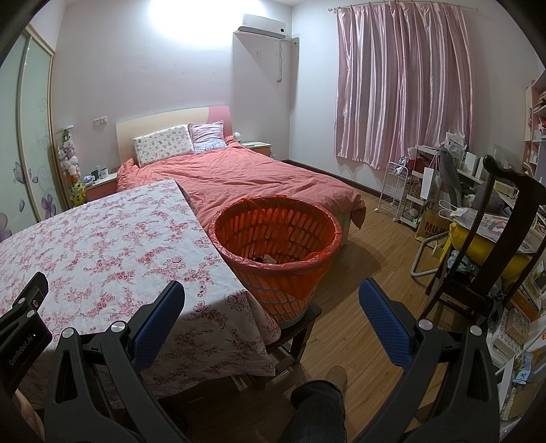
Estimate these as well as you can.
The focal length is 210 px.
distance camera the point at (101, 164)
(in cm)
171.4 cm.
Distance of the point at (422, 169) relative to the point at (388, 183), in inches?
27.2 in.
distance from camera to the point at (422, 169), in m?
1.445 m.
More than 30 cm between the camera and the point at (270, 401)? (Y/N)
Y.
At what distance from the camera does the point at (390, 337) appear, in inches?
2.8 in.
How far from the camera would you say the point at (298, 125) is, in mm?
2993 mm.
